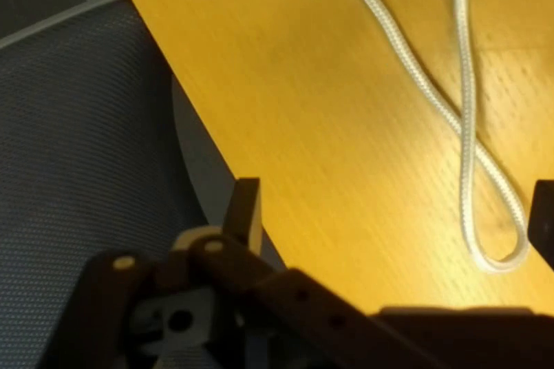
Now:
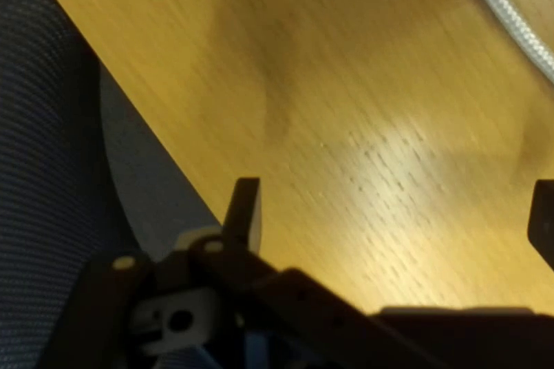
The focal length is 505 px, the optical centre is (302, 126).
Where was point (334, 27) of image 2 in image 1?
[310, 55]
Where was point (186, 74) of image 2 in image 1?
[217, 72]
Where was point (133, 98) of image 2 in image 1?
[184, 83]
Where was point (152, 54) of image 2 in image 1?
[198, 56]
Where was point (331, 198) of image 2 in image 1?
[304, 166]
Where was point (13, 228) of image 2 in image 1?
[104, 156]
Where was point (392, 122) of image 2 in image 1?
[345, 121]
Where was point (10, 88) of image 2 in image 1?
[110, 67]
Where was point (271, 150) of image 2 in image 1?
[268, 129]
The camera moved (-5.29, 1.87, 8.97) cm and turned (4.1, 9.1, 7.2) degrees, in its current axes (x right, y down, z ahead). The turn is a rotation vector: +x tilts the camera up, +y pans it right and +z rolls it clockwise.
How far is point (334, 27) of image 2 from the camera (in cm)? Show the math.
Match in image 1: (310, 55)
Lens distortion: small
Corrected for the turn = (310, 55) rotated by (-4.1, -9.1, -7.2) degrees = (223, 96)
Shift in x = 223 - 334 = -111 px
Pixels from centre = 223 - 302 = -79 px
Depth = (focal length * move right - pixels from centre * move ahead) / shift = (505 * (-5.29) - (-79) * 8.97) / (-111) = (-2671.45 - (-708.63)) / (-111) = -1962.82 / (-111) = 17.7 cm
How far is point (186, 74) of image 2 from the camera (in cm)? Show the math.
Match in image 1: (217, 72)
Lens distortion: small
Corrected for the turn = (217, 72) rotated by (-4.1, -9.1, -7.2) degrees = (128, 123)
Shift in x = 128 - 186 = -58 px
Pixels from centre = 128 - 302 = -174 px
Depth = (focal length * move right - pixels from centre * move ahead) / shift = (505 * (-5.29) - (-174) * 8.97) / (-58) = (-2671.45 - (-1560.78)) / (-58) = -1110.67 / (-58) = 19.1 cm
